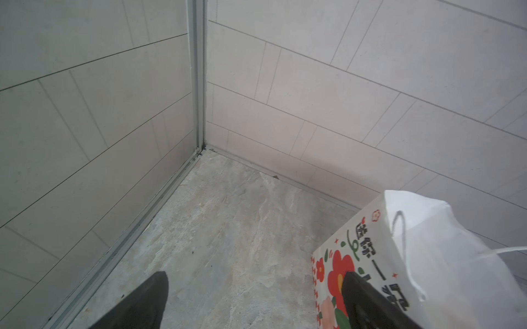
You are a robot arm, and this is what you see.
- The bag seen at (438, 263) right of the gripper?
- Yes
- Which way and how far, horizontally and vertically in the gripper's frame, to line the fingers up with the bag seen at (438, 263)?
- Right: 29.4 cm / down: 16.2 cm
